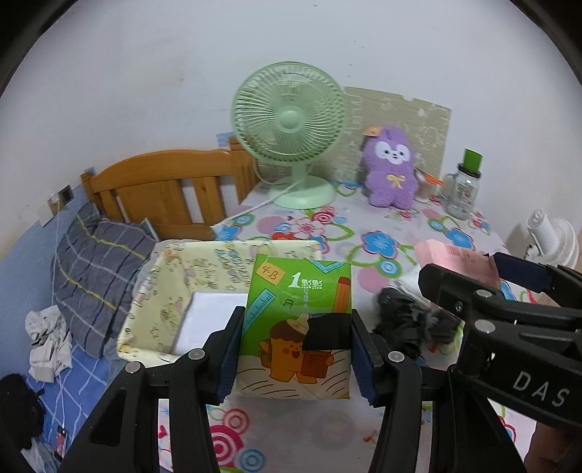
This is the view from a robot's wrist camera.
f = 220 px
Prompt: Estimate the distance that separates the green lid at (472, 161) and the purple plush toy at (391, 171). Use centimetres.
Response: About 22.6 centimetres, straight-line.

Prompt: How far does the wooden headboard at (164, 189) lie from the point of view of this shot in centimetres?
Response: Looks like 70.6 centimetres.

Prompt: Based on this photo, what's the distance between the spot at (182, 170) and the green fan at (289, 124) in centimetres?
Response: approx 47.3 centimetres

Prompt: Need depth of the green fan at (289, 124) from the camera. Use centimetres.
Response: Depth: 34.1 centimetres.

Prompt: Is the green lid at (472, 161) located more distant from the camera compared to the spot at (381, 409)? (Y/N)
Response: Y

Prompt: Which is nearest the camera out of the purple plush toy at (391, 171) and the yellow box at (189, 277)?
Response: That's the yellow box.

